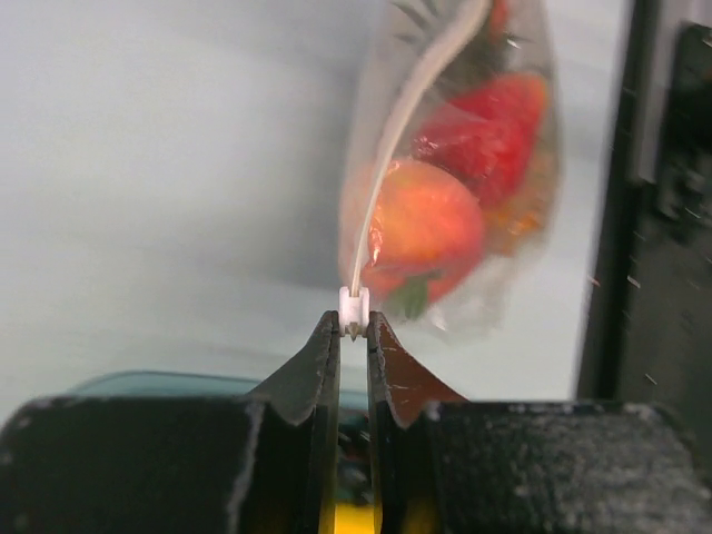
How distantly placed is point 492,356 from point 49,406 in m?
0.365

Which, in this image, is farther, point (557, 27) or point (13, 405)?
point (557, 27)

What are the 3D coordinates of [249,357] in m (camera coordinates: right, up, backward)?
(-0.087, -0.073, -0.341)

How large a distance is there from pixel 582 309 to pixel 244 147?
327 millimetres

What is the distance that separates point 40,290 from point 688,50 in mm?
604

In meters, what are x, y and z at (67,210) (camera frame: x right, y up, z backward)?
(-0.228, 0.043, -0.334)

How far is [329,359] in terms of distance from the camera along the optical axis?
10.0 centimetres

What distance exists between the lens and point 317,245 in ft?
1.172

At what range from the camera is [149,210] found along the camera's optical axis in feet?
1.123

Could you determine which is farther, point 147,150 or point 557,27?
point 557,27

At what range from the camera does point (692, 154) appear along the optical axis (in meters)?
0.395

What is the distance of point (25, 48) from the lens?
340 millimetres

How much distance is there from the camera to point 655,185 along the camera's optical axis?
15.66 inches

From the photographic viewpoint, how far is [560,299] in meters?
0.381

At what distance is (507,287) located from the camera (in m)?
0.374

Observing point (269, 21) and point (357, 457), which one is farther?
point (269, 21)

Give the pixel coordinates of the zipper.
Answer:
(403, 122)

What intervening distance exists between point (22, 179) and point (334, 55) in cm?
27.0
